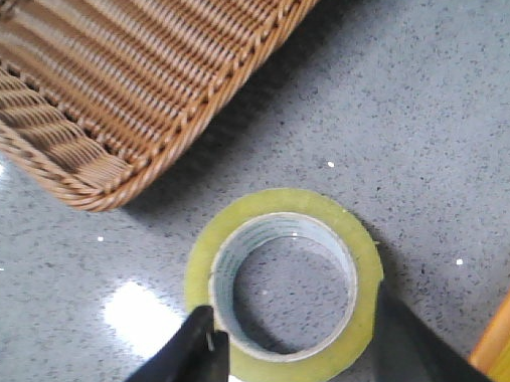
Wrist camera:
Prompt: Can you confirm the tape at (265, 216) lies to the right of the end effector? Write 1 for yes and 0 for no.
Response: 0

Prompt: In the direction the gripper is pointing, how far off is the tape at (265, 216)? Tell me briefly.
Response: Approximately 16.5cm.

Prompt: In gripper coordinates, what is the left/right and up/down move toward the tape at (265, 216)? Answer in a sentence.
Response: You'd move 1.7cm left and 3.6cm down.

